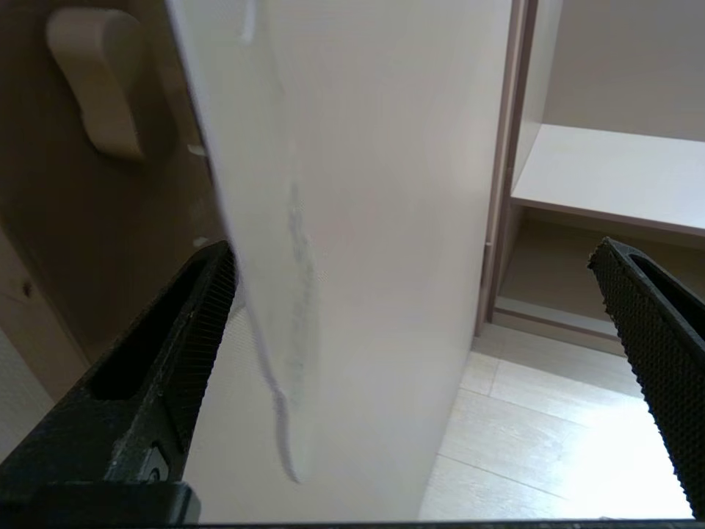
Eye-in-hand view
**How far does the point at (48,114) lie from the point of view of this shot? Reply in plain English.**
About 119 millimeters from the camera.

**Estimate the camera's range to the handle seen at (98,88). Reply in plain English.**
Close to 121 millimeters.

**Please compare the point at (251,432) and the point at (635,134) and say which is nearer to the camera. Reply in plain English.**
Looks like the point at (251,432).

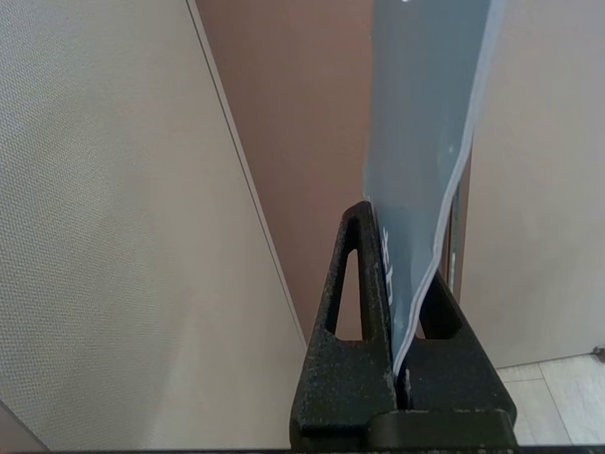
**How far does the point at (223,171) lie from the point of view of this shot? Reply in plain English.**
About 465 millimeters from the camera.

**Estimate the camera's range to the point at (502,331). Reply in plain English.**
Close to 773 millimeters.

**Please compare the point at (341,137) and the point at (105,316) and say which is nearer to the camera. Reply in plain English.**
Looks like the point at (105,316).

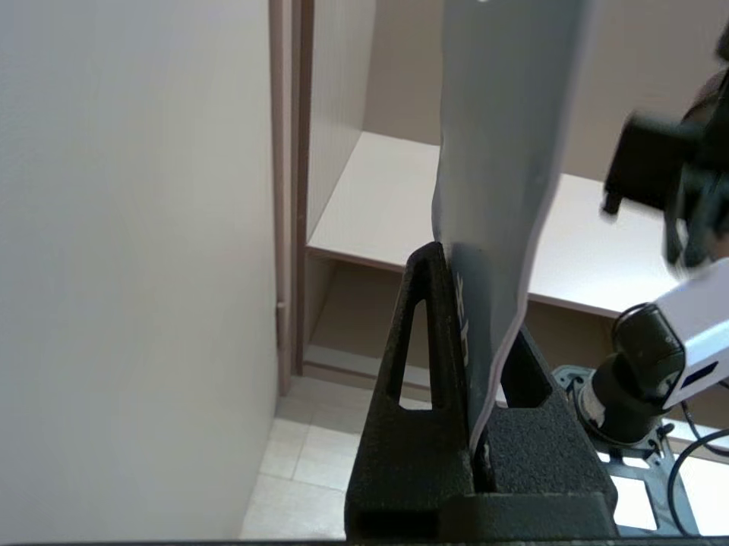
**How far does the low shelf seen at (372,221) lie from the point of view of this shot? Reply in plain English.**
About 1010 millimeters from the camera.

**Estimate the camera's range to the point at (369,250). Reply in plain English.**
Close to 946 millimeters.

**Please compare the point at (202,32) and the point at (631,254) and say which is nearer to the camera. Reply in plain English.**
Looks like the point at (202,32).

